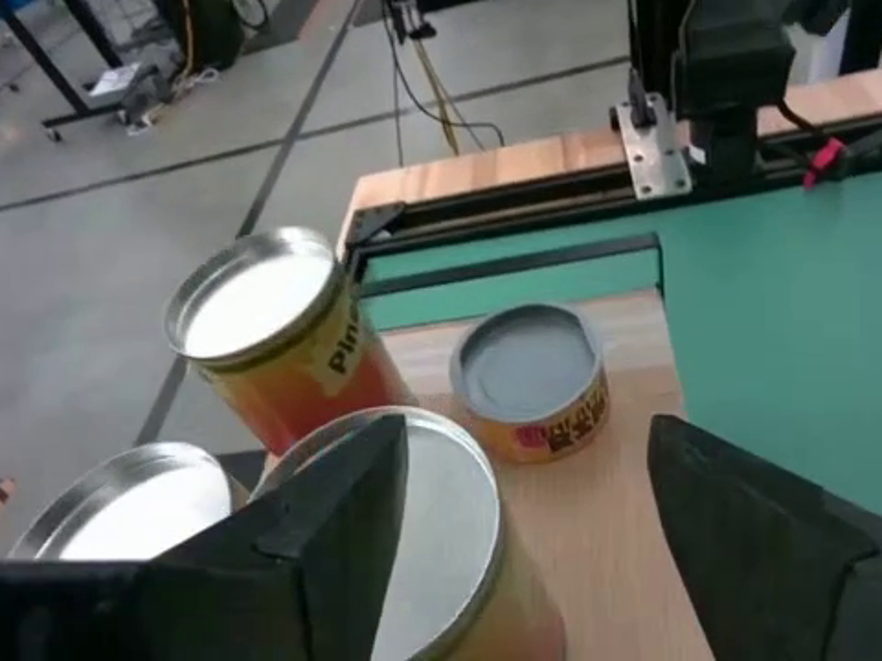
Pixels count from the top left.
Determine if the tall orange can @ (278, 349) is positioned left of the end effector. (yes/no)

yes

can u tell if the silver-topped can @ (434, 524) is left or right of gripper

left

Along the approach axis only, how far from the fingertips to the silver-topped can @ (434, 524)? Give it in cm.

about 1.6cm

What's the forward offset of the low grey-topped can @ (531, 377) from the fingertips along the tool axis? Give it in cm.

about 12.7cm

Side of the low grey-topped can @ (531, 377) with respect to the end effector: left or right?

right

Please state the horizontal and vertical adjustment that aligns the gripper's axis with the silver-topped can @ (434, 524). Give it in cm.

2.0cm left / 3.1cm down

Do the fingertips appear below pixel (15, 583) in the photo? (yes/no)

no

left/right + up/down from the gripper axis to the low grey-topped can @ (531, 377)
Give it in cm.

1.2cm right / 4.4cm down

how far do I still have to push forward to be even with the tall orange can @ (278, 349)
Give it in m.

about 0.089m

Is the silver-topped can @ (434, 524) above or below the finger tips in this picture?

below

